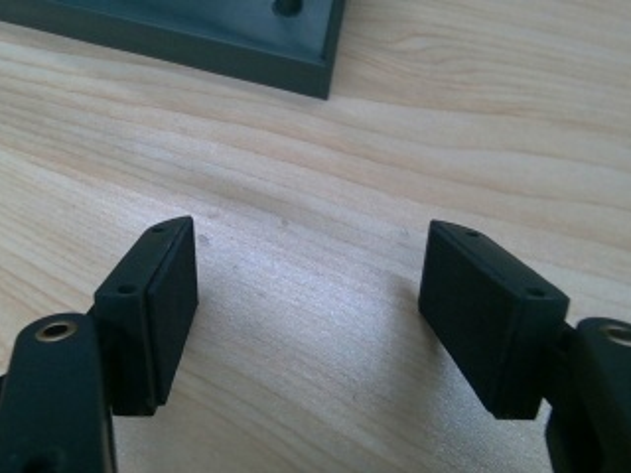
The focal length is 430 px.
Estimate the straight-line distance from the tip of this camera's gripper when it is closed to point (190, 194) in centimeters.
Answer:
4.0

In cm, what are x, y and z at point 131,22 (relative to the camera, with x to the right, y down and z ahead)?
(-6.1, -7.1, 13.6)

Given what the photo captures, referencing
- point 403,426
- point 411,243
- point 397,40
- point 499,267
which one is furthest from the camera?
point 397,40

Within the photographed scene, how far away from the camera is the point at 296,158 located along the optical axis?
130 mm

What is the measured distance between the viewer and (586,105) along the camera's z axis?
15.3 centimetres

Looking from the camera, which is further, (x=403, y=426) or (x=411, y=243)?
(x=411, y=243)

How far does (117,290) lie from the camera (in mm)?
63

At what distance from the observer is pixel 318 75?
13.6 centimetres

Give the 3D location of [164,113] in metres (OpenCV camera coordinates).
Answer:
(-0.049, -0.040, 0.135)

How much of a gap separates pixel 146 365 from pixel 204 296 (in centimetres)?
4.2

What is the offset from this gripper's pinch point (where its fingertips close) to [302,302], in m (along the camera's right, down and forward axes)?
(-0.002, 0.010, -0.005)

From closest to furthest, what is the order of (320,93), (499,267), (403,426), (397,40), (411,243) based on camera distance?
(499,267) → (403,426) → (411,243) → (320,93) → (397,40)

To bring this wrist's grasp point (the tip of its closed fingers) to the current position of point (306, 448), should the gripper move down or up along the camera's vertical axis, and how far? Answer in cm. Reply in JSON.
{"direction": "down", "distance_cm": 3.9}

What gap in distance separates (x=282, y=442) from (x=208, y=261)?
4.8 centimetres

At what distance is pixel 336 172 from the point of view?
0.423 ft

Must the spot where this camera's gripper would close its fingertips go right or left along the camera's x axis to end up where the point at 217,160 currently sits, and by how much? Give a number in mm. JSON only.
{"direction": "left", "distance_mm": 28}

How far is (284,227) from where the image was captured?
4.65 inches

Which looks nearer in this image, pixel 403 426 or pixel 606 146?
pixel 403 426

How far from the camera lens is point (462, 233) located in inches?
3.45

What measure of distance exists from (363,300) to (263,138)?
0.059 m

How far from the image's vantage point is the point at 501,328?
0.232ft

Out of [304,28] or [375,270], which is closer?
[375,270]

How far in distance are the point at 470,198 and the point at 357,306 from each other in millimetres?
49

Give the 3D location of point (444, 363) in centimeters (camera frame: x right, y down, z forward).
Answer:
(3.0, 3.0, 10.4)

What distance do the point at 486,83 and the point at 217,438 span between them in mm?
141

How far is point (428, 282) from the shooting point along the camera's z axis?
0.098 m

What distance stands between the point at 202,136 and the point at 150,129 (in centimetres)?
1.7
